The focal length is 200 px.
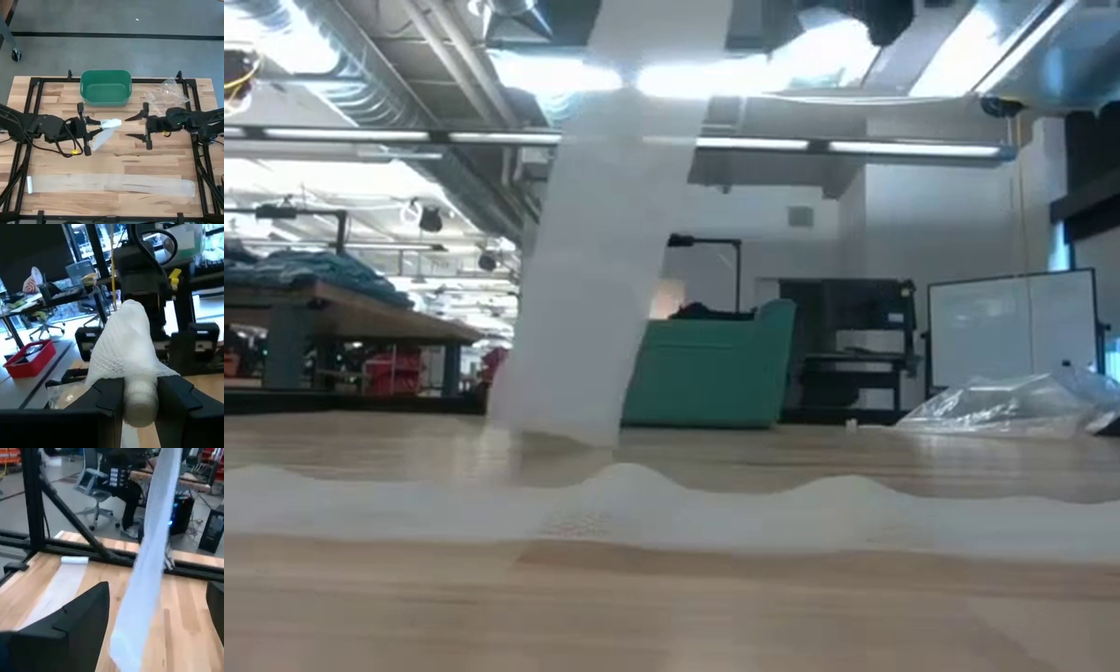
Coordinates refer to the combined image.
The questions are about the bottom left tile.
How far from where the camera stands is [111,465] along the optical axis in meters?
1.930

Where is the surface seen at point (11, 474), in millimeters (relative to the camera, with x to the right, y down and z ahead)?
(-1907, -1638, 4117)

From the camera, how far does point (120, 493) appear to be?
2194 mm

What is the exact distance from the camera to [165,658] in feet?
1.252

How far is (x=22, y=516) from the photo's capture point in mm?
2649

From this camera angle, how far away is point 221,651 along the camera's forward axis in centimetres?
39.6

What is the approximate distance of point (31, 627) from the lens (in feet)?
0.211

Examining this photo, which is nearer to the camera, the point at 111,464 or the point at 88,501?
the point at 111,464

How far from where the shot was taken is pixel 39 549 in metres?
0.683

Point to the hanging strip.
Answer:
(150, 560)

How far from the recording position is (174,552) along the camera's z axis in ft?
2.506

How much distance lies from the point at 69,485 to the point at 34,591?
12.760 ft

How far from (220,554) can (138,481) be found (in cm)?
132.6

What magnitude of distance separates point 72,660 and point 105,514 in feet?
9.299

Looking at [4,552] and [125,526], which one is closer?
[4,552]

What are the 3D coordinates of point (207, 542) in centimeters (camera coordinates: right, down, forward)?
(118.3, -22.1, 235.7)

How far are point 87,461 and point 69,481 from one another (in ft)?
7.210

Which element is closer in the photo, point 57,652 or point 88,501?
point 57,652
